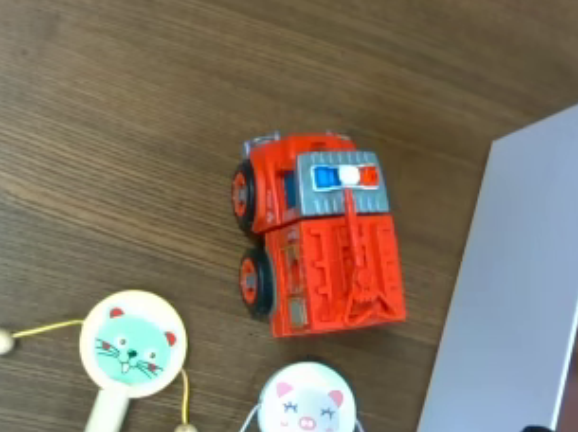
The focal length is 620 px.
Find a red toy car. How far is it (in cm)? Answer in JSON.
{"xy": [309, 198], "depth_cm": 25.8}
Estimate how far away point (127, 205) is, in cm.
30.8
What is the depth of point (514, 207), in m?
0.318
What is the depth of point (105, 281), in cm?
30.0
